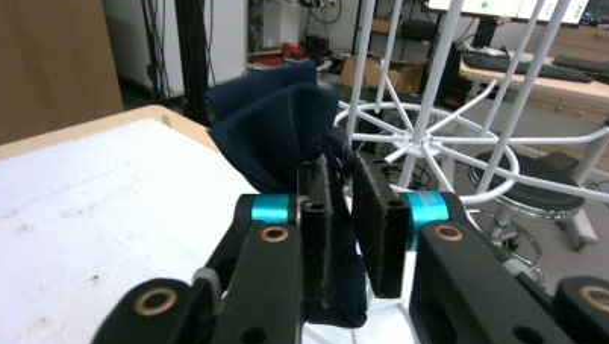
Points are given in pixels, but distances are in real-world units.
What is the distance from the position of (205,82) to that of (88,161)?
1014 mm

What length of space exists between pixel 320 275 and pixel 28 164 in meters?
0.566

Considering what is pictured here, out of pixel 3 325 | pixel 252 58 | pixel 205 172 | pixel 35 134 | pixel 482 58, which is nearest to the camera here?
pixel 3 325

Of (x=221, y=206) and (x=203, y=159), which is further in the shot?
(x=203, y=159)

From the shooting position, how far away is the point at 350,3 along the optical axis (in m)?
3.131

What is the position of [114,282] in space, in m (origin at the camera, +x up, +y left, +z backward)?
(-0.109, 0.187, -0.322)

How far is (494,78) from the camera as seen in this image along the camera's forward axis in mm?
1134

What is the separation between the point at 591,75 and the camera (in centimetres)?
119.5

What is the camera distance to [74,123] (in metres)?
1.744

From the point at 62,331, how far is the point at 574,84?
1495mm

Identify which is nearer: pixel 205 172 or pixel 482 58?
pixel 205 172

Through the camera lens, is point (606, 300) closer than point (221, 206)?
Yes

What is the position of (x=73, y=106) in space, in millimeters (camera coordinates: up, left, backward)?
(342, 1213, -1713)

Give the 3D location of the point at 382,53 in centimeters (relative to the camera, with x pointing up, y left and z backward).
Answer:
(106.2, -70.2, -294.3)

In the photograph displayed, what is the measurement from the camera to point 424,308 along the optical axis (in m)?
0.070

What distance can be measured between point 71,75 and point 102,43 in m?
0.232

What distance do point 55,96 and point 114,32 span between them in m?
0.778

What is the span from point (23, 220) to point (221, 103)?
15.92 inches

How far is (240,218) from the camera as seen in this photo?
0.284 ft

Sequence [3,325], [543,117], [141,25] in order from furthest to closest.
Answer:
[141,25] > [543,117] > [3,325]

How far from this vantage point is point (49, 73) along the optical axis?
62.13 inches

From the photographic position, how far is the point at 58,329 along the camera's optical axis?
279 mm

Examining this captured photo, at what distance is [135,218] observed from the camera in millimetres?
398
